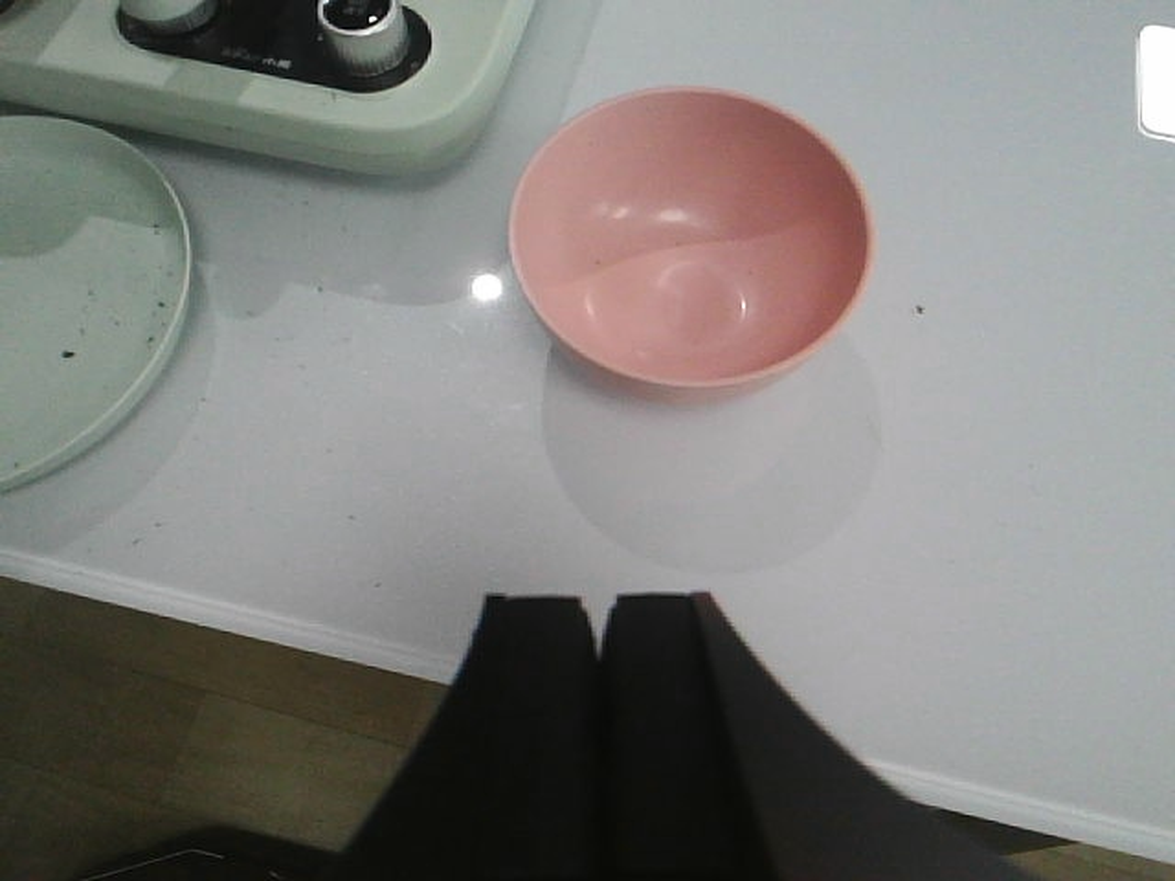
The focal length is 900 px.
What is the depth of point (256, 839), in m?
1.034
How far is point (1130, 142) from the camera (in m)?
0.428
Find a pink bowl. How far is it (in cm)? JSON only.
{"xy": [687, 239], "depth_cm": 38.7}
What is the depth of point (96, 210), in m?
0.407
